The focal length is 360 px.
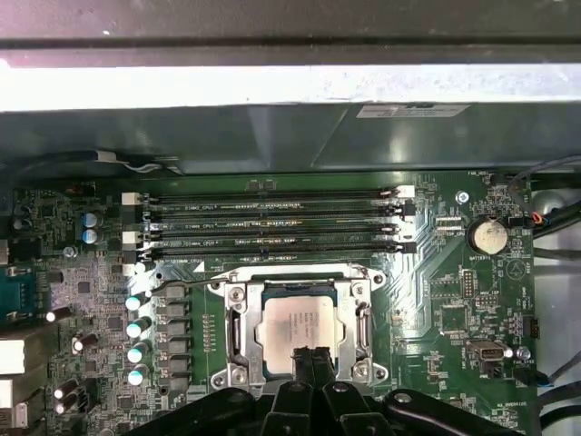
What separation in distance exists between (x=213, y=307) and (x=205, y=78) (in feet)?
0.548

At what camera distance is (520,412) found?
214mm

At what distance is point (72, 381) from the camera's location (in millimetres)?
201

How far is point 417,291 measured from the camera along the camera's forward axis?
212mm

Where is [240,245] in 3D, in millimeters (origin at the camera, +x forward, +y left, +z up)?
(207, 28, -14)

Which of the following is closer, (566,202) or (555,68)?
(555,68)

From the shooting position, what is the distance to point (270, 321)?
0.200m

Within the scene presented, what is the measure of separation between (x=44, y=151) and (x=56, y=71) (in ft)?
0.338

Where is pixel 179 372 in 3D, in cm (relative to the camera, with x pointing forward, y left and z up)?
(20.2, 6.2, -8.5)

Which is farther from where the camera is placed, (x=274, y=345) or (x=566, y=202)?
(x=566, y=202)

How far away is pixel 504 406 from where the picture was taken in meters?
0.214

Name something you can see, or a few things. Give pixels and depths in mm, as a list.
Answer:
- motherboard (436, 300): 212 mm
- socket (298, 326): 201 mm

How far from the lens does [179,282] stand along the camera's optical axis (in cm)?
20.4

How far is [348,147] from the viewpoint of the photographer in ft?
0.489

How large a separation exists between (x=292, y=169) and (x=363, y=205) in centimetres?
4.7

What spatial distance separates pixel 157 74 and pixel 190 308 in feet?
0.553

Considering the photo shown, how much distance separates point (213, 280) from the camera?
0.663 ft

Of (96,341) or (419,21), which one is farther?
(96,341)
